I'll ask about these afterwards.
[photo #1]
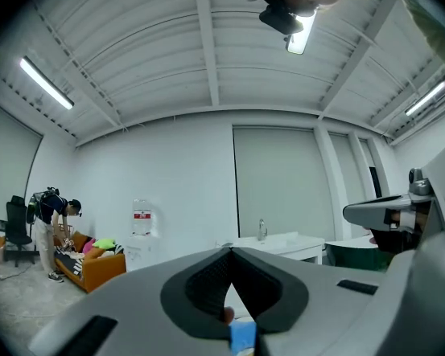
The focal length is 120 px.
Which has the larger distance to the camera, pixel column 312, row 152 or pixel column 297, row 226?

Pixel column 312, row 152

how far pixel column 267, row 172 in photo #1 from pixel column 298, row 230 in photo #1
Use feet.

3.0 ft

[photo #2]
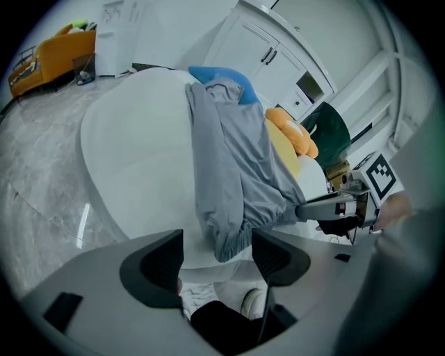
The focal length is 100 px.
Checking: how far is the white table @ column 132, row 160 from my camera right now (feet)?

0.3 ft

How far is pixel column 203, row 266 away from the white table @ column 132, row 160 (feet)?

0.5 ft

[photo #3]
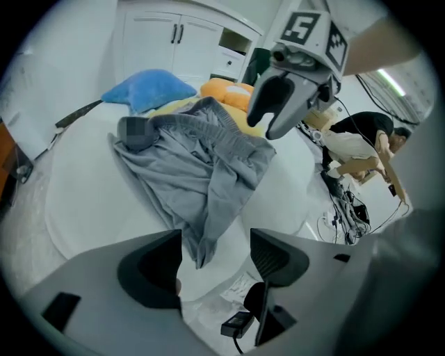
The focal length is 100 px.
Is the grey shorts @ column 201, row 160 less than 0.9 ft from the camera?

Yes

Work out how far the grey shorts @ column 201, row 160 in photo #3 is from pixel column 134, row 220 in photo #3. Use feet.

0.4 ft

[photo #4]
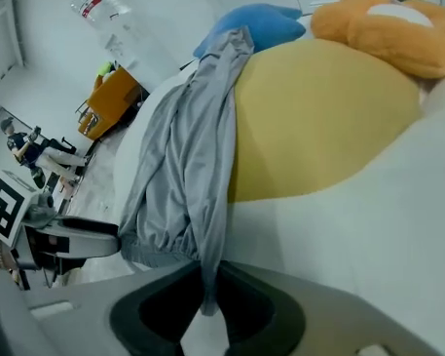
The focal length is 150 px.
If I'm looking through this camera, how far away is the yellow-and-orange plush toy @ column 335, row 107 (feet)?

0.4 ft

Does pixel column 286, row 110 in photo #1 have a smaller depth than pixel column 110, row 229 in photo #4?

No

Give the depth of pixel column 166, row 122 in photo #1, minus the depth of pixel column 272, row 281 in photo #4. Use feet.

6.0 ft

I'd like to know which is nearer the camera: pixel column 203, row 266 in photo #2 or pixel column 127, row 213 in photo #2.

Pixel column 127, row 213 in photo #2

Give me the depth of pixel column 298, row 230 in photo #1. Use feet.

4.5 ft

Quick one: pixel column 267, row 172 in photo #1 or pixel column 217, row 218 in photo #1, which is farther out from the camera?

Pixel column 267, row 172 in photo #1

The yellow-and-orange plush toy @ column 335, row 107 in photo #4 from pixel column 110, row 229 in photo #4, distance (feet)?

1.1 ft

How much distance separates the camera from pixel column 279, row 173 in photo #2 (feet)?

0.6 ft

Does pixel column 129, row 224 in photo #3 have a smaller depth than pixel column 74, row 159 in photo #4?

Yes

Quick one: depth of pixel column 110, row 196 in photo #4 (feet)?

2.9 ft

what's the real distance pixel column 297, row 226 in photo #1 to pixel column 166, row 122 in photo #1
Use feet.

8.4 ft

